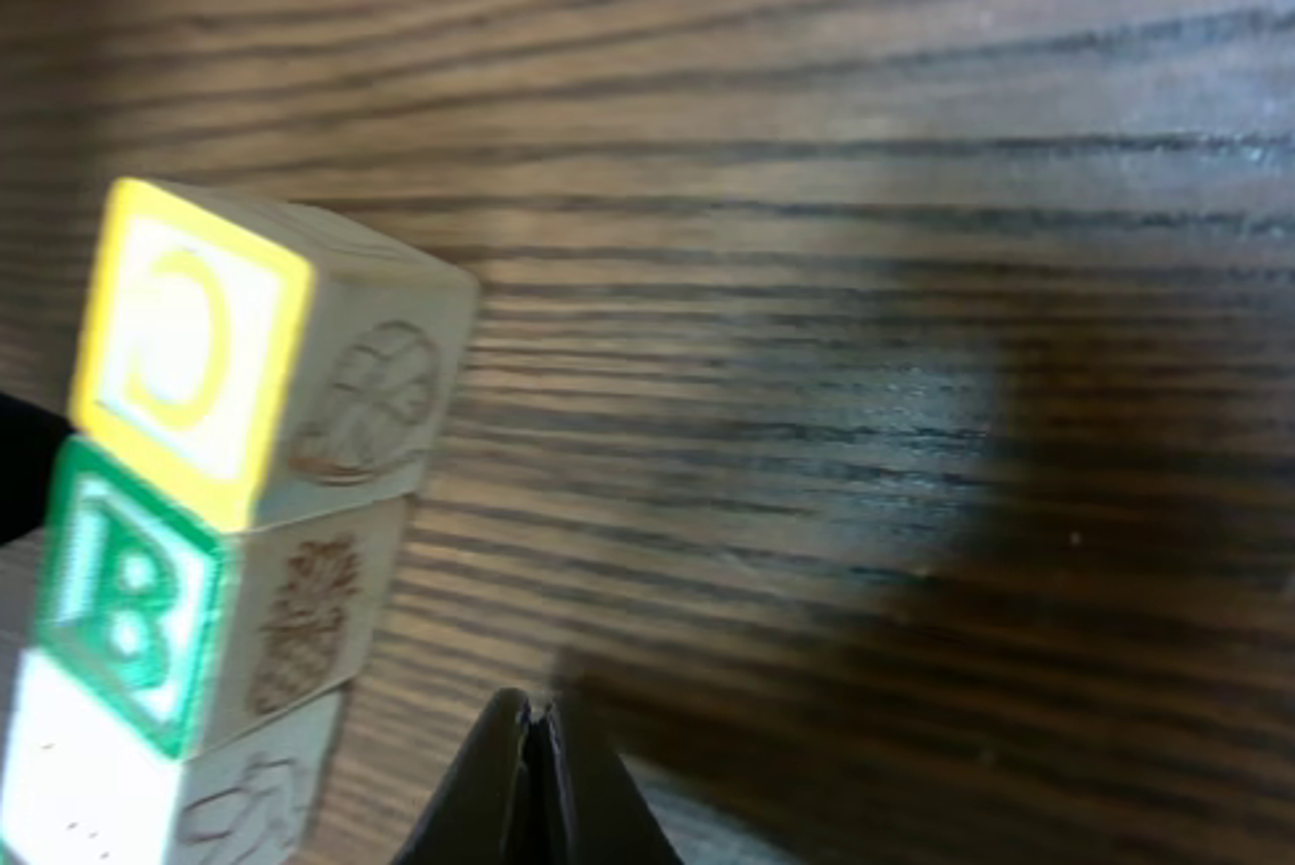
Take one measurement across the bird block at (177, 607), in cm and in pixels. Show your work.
Physical span ≈ 4.1 cm
Opposite edges: (43, 581), (369, 645)
Apparent span = √((369 - 43)² + (645 - 581)²) = 332 px
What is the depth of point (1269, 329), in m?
0.069
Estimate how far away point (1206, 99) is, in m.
0.069
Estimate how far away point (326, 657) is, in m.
0.110
